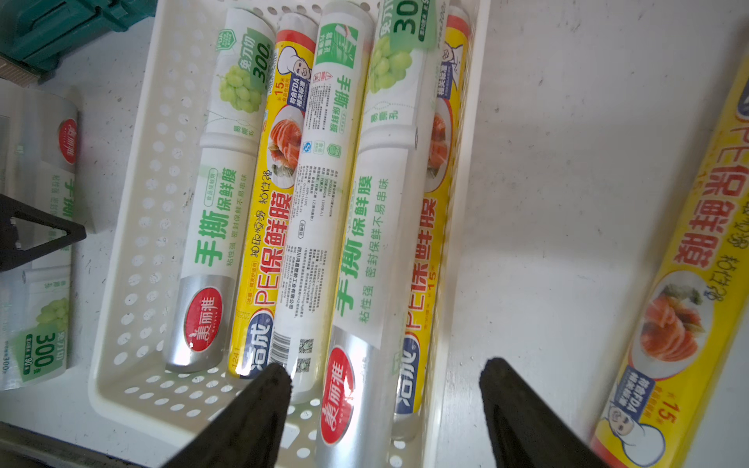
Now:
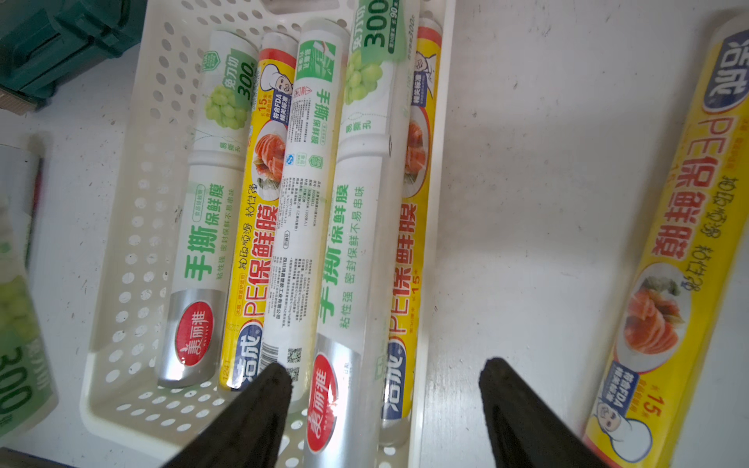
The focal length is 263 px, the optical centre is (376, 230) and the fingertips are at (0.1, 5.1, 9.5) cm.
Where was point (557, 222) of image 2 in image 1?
[576, 224]
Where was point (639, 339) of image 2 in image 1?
[656, 346]
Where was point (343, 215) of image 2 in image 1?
[365, 207]
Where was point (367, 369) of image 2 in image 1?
[384, 364]
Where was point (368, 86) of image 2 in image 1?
[396, 74]
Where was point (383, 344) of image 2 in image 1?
[400, 340]
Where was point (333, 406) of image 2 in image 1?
[350, 399]
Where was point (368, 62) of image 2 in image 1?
[397, 49]
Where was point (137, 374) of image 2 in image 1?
[145, 358]
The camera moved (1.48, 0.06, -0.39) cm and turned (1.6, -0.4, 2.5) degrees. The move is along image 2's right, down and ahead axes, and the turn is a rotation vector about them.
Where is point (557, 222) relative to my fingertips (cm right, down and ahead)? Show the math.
In image 1: (576, 224)
Lens distortion: small
Corrected for the turn = (576, 224) rotated by (-1.6, 0.4, -2.5) degrees = (578, 223)
Disparity in x = 578 - 557 = 21 px
Pixels from centre = 578 - 376 = 202 px
Depth = (focal length * move right - pixels from centre * move ahead) / disparity = (263 * 1.48 - 202 * (-0.39)) / 21 = (389.24 - (-78.78)) / 21 = 468.02 / 21 = 22.3 cm
Right of the camera = (x - centre x) * depth / focal length = (557 - 376) * 22.3 / 263 = 15.3 cm
Down from the camera = (y - centre y) * depth / focal length = (222 - 230) * 22.3 / 263 = -0.7 cm
Offset = (right, down, depth) - fingertips = (15.3, -0.7, 22.3) - (0.1, 5.1, 9.5) = (15.2, -5.8, 12.8) cm
Would closing now pinch that exact spot? no
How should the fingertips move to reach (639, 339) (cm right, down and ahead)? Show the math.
In image 1: (656, 346)
Lens distortion: small
Corrected for the turn = (656, 346) rotated by (-1.6, 0.4, -2.5) degrees = (668, 343)
Disparity in x = 668 - 639 = 29 px
Pixels from centre = 668 - 376 = 292 px
Depth = (focal length * move right - pixels from centre * move ahead) / disparity = (263 * 1.48 - 292 * (-0.39)) / 29 = (389.24 - (-113.88)) / 29 = 503.12 / 29 = 17.3 cm
Right of the camera: about 17.3 cm
Down from the camera: about 6.8 cm
Offset = (right, down, depth) - fingertips = (17.3, 6.8, 17.3) - (0.1, 5.1, 9.5) = (17.2, 1.7, 7.8) cm
Would closing now pinch that exact spot? no
